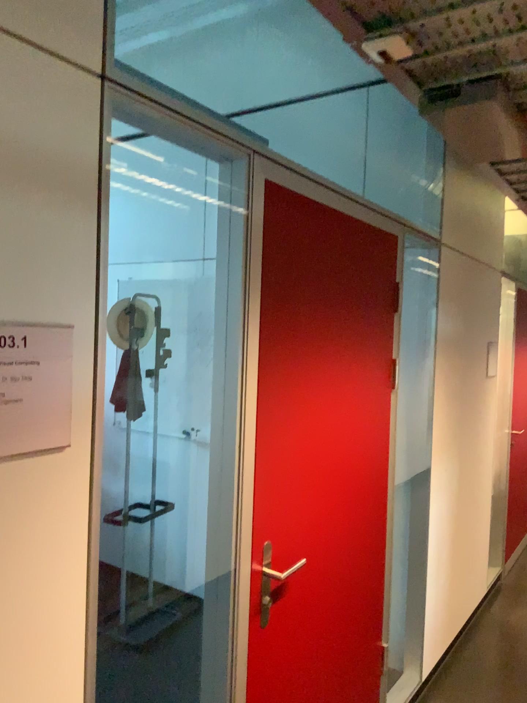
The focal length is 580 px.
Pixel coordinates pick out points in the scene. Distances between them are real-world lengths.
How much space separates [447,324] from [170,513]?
1.98m

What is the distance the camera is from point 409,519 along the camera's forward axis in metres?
2.77

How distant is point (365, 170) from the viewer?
9.66ft

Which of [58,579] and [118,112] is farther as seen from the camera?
[118,112]

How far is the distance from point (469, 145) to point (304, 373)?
810 millimetres

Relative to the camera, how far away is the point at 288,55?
126 inches

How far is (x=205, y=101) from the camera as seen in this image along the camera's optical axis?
11.5 feet

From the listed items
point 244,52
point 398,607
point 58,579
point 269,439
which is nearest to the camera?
point 58,579

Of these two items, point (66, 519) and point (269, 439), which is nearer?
point (66, 519)

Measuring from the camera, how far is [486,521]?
149 inches

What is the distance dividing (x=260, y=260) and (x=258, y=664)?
3.54ft

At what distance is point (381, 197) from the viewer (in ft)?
9.50

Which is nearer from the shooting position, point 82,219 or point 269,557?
point 82,219

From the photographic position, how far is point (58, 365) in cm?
101

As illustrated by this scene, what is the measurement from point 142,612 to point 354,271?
2526 mm

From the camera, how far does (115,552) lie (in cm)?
388

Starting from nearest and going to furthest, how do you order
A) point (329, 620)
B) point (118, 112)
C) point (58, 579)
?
point (58, 579), point (118, 112), point (329, 620)

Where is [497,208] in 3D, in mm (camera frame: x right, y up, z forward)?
(1396, 804, 3473)

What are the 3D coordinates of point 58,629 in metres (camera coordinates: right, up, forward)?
(-0.36, -0.50, 1.02)

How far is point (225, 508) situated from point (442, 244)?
69.1 inches

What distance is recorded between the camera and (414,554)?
2695 mm

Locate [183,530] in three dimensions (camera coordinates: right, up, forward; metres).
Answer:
(-0.48, -1.13, 3.55)

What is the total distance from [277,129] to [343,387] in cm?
189
